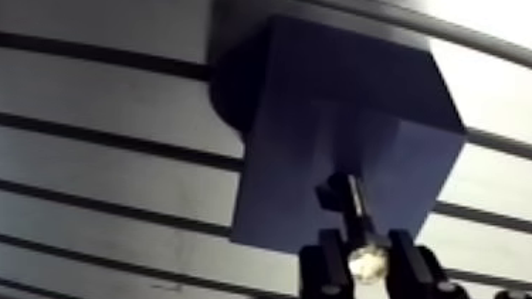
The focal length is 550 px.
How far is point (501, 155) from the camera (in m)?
0.270
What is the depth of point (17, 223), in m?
0.328
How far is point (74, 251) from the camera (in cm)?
34.8
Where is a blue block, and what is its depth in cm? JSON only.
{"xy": [344, 139], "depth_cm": 18.9}
